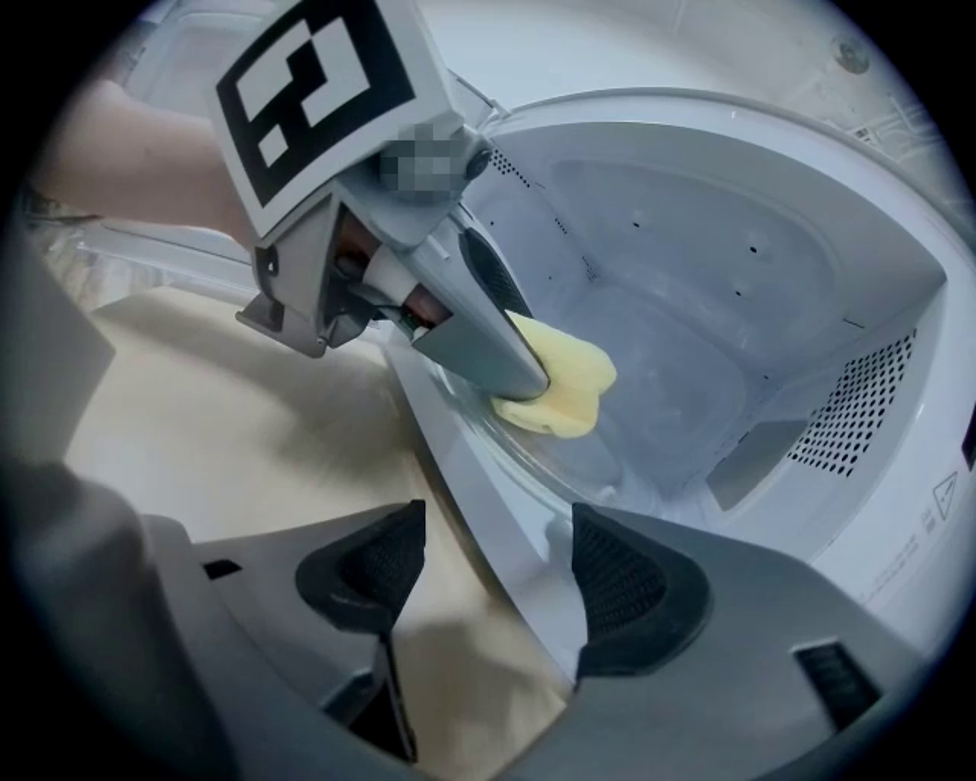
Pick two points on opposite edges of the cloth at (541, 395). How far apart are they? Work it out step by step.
Actual size ~ 6.6 cm
Opposite edges: (526, 431), (567, 334)
Apparent size = sqrt((567 - 526)**2 + (431 - 334)**2) = 105 px
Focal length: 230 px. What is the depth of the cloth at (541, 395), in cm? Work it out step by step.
Depth = focal length * actual size / apparent size = 230 * 6.6 / 105 = 14.5 cm
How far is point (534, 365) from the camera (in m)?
0.124
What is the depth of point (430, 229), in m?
0.084
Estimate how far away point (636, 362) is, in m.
0.288
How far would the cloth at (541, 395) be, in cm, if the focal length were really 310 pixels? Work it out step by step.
Depth = focal length * actual size / apparent size = 310 * 6.6 / 105 = 19.5 cm
